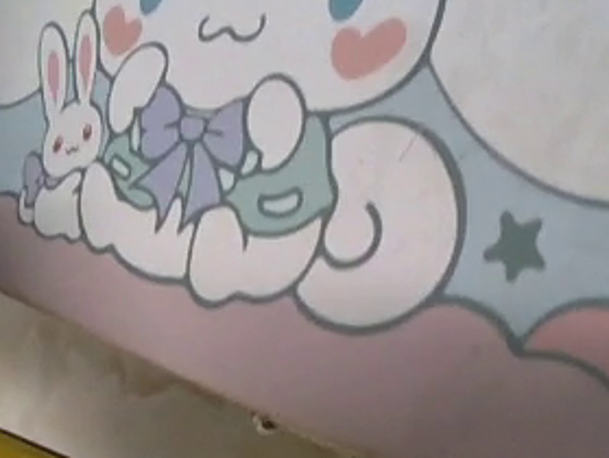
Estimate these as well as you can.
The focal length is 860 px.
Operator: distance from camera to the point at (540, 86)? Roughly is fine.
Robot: ~7 centimetres
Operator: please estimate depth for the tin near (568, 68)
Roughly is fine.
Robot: ~7 centimetres
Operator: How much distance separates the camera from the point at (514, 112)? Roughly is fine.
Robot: ~8 centimetres
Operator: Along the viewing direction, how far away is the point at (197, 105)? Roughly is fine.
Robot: ~11 centimetres
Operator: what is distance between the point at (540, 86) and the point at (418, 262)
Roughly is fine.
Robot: ~2 centimetres
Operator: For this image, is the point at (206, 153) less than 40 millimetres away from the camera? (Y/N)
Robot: N
